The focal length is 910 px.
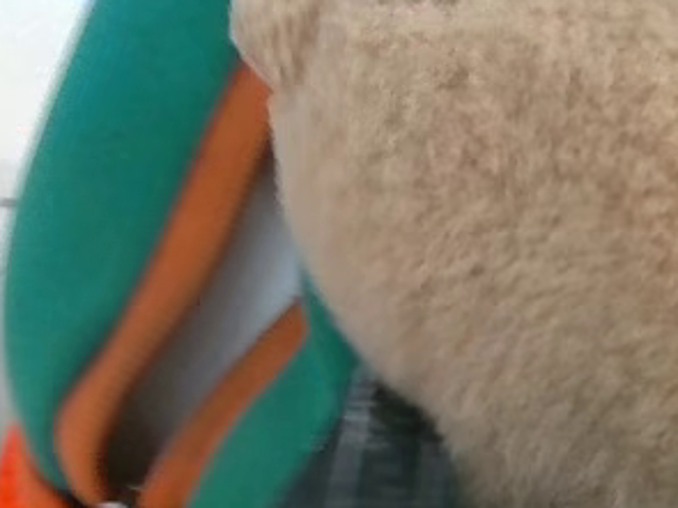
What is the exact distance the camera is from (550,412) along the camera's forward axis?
6.5 cm

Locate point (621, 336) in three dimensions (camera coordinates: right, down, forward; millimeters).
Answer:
(20, 6, 62)

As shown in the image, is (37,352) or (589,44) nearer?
(589,44)

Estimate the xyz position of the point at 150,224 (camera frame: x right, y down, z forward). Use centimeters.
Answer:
(-2.8, -0.4, 14.2)

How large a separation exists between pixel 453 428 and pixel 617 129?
2.6 centimetres

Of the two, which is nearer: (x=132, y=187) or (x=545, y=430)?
(x=545, y=430)

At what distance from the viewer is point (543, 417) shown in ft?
0.21

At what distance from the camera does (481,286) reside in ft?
0.23

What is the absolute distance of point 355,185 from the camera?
7.7cm

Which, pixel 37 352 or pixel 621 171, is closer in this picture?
pixel 621 171

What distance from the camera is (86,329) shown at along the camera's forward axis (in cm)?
15.3

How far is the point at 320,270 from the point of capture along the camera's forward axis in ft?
0.26

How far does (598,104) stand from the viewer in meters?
0.07

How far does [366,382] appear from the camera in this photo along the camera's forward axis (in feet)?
0.24

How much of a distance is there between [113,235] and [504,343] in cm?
9.1

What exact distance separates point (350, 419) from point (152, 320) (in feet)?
0.28

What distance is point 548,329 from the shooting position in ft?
0.21

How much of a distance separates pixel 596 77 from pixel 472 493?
0.109 ft

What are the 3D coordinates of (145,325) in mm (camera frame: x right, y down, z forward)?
(-30, 11, 149)
